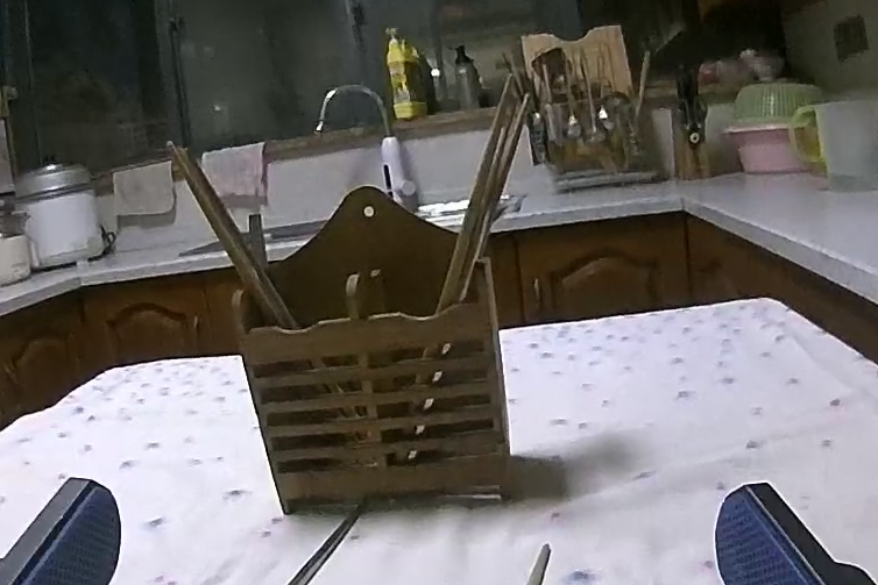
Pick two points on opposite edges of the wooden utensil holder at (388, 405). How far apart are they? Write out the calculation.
True span ~ 14.2 cm
Edge pixels: (257, 409), (501, 376)
Span in the image = sqrt((501 - 257)**2 + (409 - 376)**2) = 246 px
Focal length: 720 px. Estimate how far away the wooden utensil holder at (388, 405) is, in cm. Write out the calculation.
Depth = focal length * true span / span in the image = 720 * 14.2 / 246 = 41.6 cm
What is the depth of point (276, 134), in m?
2.223
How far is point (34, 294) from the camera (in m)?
1.458
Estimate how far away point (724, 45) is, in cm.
192.6
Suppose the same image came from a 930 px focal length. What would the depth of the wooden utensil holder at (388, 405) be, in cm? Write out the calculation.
Depth = focal length * true span / span in the image = 930 * 14.2 / 246 = 53.7 cm
